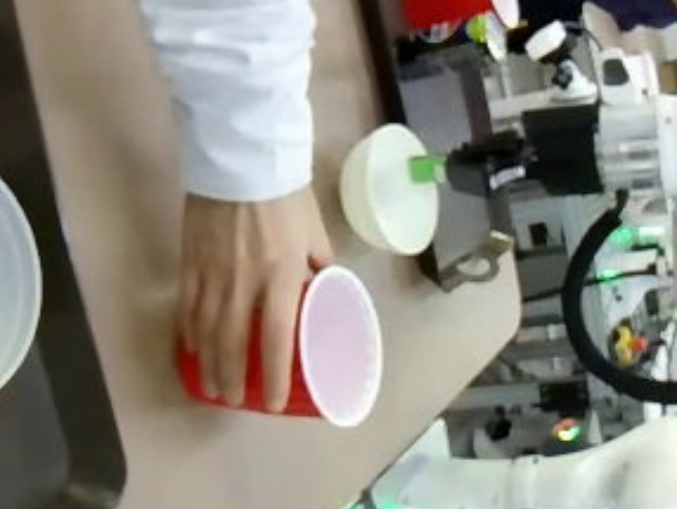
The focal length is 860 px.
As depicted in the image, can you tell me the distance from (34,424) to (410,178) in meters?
0.46

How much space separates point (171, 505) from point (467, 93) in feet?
2.42

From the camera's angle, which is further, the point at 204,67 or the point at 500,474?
the point at 500,474

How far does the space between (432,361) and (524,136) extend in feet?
0.95

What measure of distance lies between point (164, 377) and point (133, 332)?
0.126 ft

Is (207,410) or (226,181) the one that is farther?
(207,410)

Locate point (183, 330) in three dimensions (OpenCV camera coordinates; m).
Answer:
(-0.095, 0.047, 0.520)

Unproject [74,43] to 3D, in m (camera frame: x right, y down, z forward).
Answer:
(-0.159, -0.129, 0.494)

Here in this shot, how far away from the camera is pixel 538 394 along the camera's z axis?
2.80 m

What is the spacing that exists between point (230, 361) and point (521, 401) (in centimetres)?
248.7

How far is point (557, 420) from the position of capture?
9.447 ft

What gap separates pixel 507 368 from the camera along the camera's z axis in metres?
2.97

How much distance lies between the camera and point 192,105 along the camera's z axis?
0.46 m

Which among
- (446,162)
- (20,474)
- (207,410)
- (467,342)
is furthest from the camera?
(467,342)

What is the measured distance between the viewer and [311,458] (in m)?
0.67

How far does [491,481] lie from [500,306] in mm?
235

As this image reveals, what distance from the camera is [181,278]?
51.8 centimetres

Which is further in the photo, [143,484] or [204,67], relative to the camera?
[143,484]

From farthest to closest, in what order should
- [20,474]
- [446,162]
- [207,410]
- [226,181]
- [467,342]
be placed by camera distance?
[467,342]
[446,162]
[207,410]
[226,181]
[20,474]

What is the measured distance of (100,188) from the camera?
50.0cm

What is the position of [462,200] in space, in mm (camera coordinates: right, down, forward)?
(153, -67, 1048)

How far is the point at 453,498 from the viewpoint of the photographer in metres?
1.07

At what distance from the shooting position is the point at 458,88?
1.08 meters
